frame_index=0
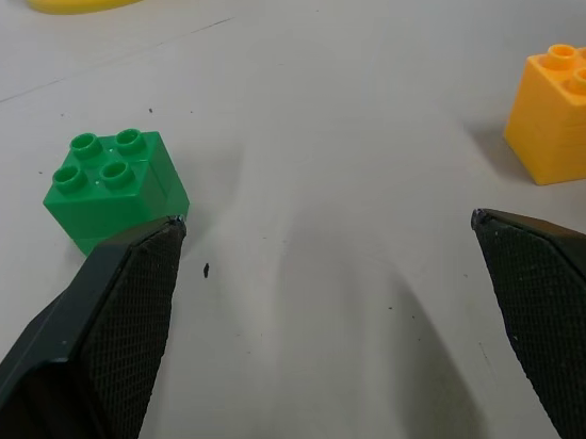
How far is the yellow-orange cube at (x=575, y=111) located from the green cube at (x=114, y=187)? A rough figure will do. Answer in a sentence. It comes to 15 cm.
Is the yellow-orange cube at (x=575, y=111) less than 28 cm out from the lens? Yes.
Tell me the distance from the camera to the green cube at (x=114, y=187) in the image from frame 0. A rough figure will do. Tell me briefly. Depth: 13 cm.
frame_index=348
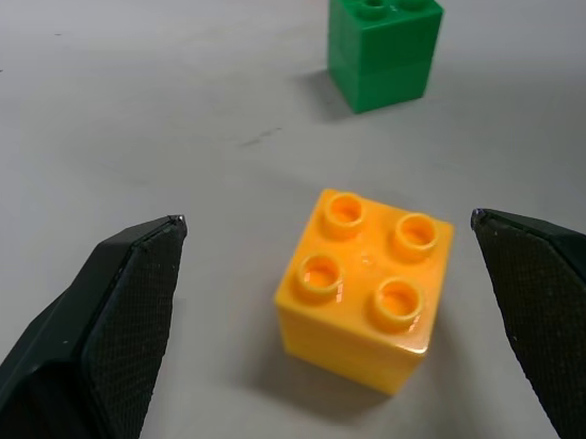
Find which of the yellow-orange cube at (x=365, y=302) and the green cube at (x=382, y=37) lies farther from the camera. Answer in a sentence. The green cube is deeper.
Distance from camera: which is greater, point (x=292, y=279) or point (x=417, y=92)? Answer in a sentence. Point (x=417, y=92) sits farther back.
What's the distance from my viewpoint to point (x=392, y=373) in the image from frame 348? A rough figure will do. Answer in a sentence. Its depth is about 9 cm.
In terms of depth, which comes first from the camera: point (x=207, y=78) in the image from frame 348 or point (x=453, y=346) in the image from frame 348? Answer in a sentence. It's point (x=453, y=346) in the image from frame 348.
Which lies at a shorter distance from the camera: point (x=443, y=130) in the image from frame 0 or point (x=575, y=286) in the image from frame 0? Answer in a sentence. Point (x=575, y=286) in the image from frame 0 is nearer.
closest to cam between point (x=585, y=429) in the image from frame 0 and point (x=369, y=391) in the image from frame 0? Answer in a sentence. Point (x=585, y=429) in the image from frame 0 is closest.
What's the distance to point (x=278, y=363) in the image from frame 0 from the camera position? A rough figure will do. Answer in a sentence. I'd say 12 cm.
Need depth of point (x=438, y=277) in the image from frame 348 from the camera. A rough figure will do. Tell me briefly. Looks like 9 cm.
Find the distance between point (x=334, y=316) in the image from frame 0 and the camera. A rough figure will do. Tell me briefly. About 13 cm.
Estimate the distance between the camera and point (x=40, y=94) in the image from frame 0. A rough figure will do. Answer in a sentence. I'd say 25 cm.
